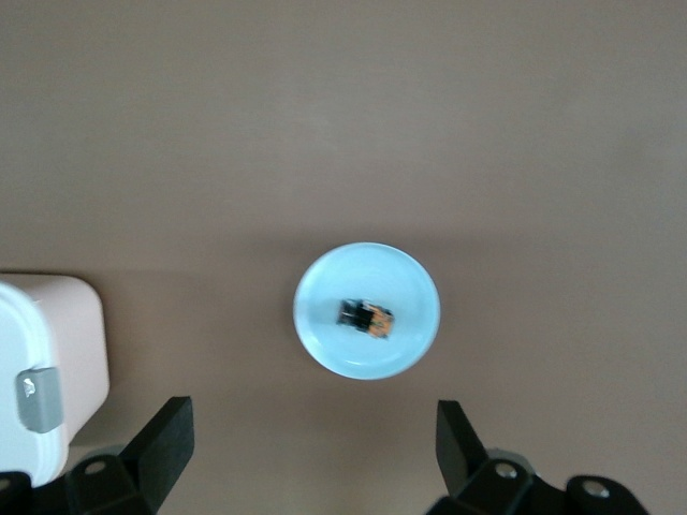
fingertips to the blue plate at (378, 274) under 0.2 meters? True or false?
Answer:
False
